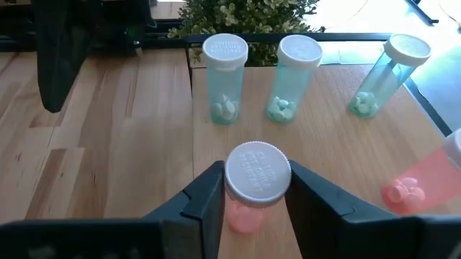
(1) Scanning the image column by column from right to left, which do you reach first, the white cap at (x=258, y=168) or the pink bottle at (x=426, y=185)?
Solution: The pink bottle.
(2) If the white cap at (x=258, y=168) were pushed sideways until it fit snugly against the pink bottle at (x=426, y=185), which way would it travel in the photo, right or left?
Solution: Right.
